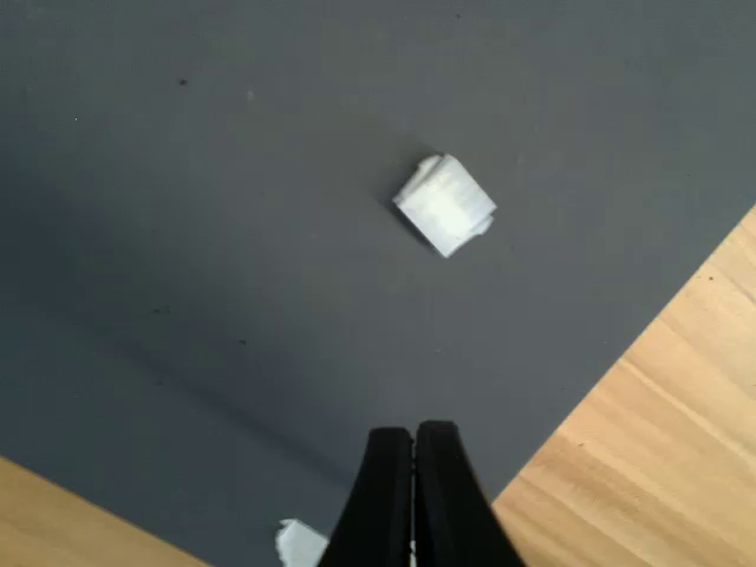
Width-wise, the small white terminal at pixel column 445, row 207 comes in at 3 centimeters.
